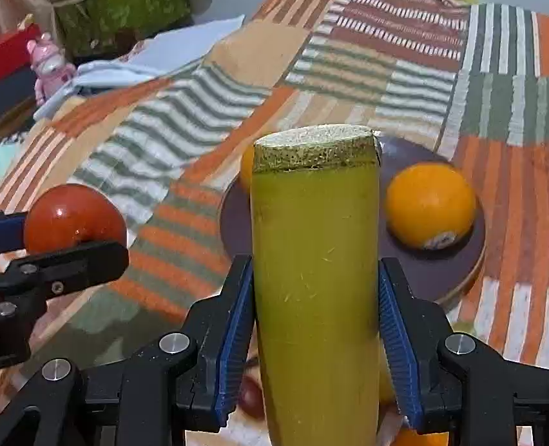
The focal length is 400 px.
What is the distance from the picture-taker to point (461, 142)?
1.176ft

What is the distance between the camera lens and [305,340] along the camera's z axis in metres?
0.100

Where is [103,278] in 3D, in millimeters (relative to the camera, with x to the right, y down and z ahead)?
(-72, 25, 156)

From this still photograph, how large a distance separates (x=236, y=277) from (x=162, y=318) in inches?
6.87

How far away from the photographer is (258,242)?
10.7 centimetres

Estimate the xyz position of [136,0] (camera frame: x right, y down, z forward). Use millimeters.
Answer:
(-552, -824, 1289)

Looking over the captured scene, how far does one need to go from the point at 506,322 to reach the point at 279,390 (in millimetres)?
183

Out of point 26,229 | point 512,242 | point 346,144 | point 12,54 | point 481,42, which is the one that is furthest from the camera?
point 12,54

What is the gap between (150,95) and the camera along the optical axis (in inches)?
16.94

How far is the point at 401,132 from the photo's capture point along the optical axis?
0.376 m

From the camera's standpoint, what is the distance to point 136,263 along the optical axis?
0.297 m

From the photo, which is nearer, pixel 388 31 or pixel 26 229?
pixel 26 229

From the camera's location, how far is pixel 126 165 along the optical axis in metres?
0.362

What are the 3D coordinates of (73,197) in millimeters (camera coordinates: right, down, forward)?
(-87, -9, 157)

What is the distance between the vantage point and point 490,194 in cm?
29.6

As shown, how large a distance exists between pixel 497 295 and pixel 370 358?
0.572ft

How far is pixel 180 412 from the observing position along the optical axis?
2.76 inches

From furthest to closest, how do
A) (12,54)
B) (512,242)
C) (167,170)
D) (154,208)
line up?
(12,54) → (167,170) → (154,208) → (512,242)

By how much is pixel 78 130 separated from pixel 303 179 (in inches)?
15.01

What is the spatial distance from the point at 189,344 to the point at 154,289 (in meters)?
0.209

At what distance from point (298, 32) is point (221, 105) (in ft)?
0.530
